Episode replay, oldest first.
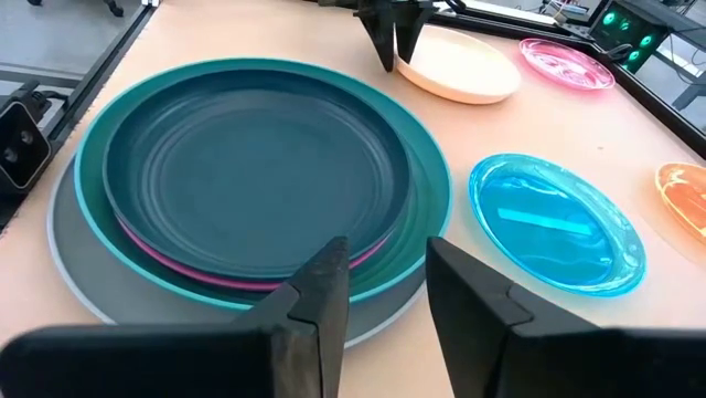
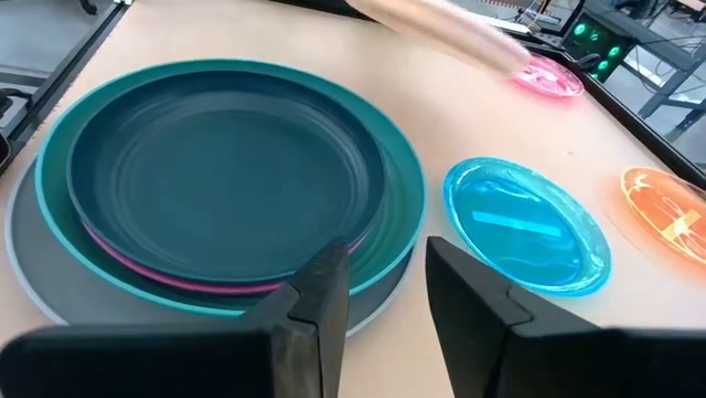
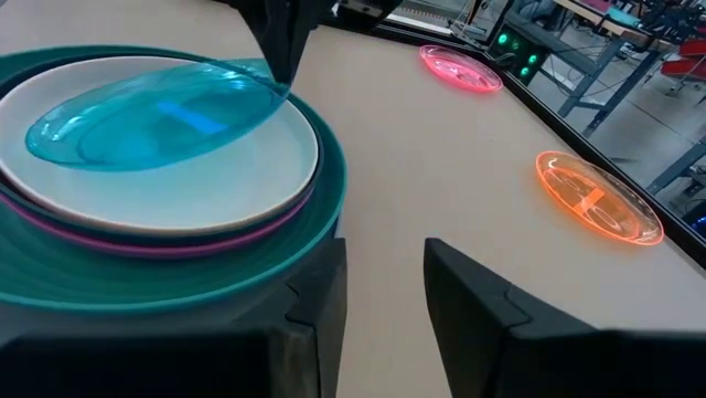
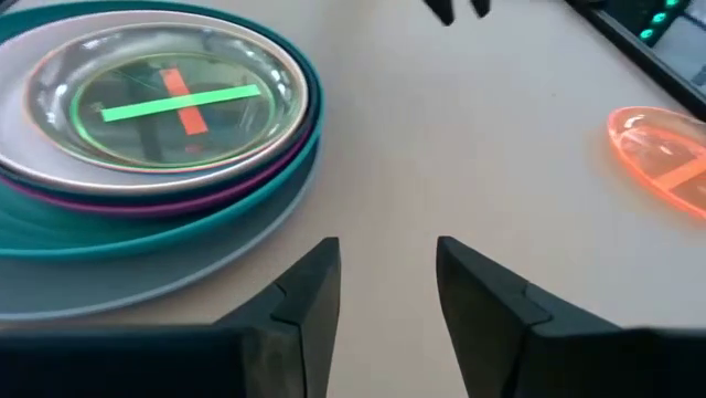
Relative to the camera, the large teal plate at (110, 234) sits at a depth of 19 centimeters.
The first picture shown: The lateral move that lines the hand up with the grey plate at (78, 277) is 16 centimeters to the left.
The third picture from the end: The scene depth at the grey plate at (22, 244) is 19 centimeters.
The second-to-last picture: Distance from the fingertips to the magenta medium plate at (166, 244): 13 centimeters.
